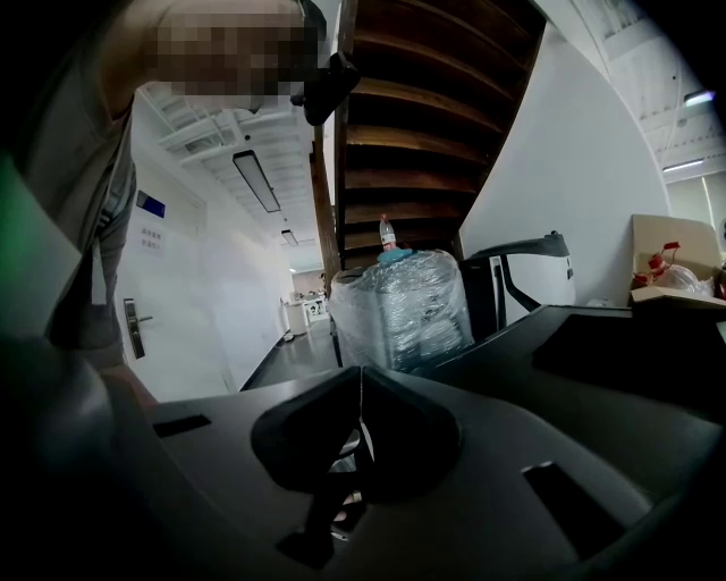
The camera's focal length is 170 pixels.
I need to know which is nearer the camera, the spot at (245, 292) or the spot at (286, 252). Reply in plain English. Answer: The spot at (245, 292) is closer.
I need to know which is nearer the camera, the spot at (362, 211) or the spot at (368, 246). Reply in plain English. Answer: The spot at (362, 211) is closer.
I need to know which is nearer the camera, the spot at (260, 293) or the spot at (241, 177). Reply in plain English. Answer: The spot at (241, 177) is closer.
Not the pixel distance, the real one: how far is the spot at (362, 211) from the spot at (472, 363) (cm)? Roughly is fine. Reply in plain English. Answer: About 121 cm apart.
Say whether the spot at (472, 363) is located less than 20 cm from the camera that shot this. Answer: No
Calculate the distance from the spot at (241, 177) to the spot at (245, 292). I need it in cm. Roughly is fine. Reply in plain English. Answer: About 153 cm, straight-line.
